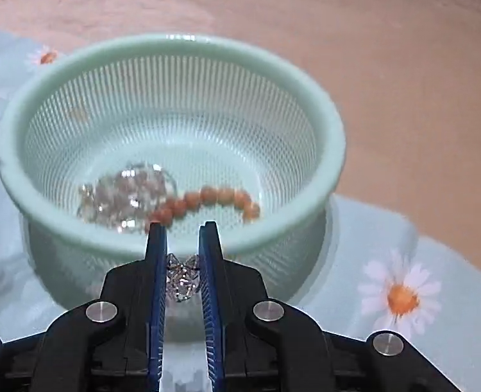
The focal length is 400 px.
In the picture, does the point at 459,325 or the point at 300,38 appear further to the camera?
the point at 300,38

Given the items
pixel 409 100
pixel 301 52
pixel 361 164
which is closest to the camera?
pixel 361 164

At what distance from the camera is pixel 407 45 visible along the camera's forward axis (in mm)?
529

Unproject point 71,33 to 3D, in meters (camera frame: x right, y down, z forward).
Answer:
(-0.220, -0.212, 0.455)

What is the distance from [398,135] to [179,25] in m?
0.319

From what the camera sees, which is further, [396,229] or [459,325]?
[396,229]

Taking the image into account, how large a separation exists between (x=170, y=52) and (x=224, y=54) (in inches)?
1.72

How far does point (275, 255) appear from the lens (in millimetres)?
253

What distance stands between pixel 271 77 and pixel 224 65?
4.2 cm

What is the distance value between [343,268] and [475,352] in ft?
0.352

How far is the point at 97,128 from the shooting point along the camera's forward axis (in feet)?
0.977

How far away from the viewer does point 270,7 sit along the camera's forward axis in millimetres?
574

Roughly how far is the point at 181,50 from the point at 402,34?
1.406 ft

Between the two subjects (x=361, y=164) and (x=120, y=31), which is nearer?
(x=361, y=164)

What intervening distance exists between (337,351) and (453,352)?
0.174 m

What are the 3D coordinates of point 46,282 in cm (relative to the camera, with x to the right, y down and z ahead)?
(-11.6, 5.7, 21.9)

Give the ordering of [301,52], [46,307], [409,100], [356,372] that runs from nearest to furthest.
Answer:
[356,372] → [46,307] → [409,100] → [301,52]

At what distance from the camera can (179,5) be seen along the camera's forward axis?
54.9 centimetres

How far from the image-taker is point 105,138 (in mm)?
304

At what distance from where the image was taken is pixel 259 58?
0.934 ft

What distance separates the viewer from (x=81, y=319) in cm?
7.6

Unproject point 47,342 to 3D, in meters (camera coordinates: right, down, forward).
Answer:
(-0.036, 0.030, 0.068)

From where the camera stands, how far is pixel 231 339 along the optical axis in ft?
0.260
